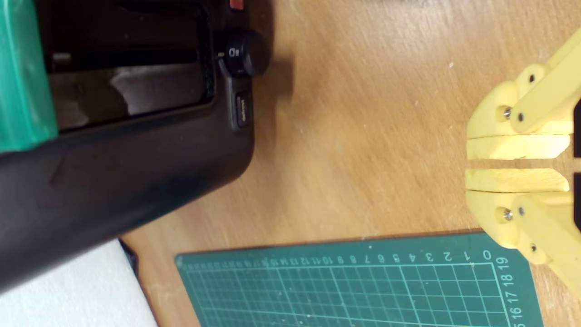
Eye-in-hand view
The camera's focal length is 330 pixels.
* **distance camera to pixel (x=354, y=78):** 28 cm
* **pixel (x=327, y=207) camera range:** 33 cm
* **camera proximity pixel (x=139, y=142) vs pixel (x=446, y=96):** Pixel (x=139, y=142)
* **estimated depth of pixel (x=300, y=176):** 33 cm
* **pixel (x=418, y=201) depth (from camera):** 27 cm
